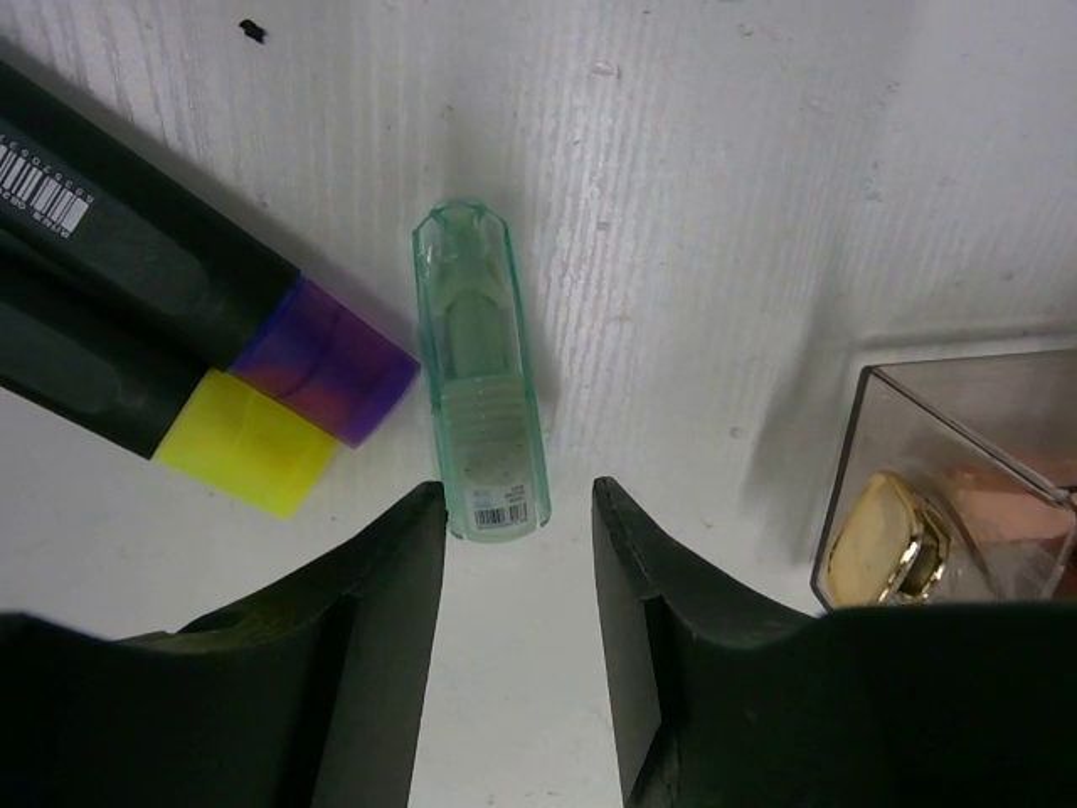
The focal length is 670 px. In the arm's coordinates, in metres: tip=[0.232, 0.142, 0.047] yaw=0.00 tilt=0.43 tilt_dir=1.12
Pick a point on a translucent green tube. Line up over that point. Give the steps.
Translucent green tube: at (477, 388)
Where the gripper would land: (509, 463)
Offset right in the picture ≈ -0.007 m
Offset up in the picture ≈ 0.020 m
Picture right, in the arm's axes = (cos(yaw), sin(yaw)) = (cos(0.00), sin(0.00)) = (1.000, 0.000)
Picture up, in the arm's axes = (-sin(yaw), cos(yaw)) = (0.000, 1.000)
Move = offset right * picture right + offset up * picture up = -0.007 * (1.000, 0.000) + 0.020 * (0.000, 1.000) = (-0.007, 0.020) m
Target = tip + move = (0.232, 0.142) + (-0.007, 0.020) = (0.225, 0.162) m
Distance to move = sqrt((-0.007)^2 + 0.020^2) = 0.021 m
Lined up to begin with (within 0.02 m)? 0.021 >= 0.02, so no
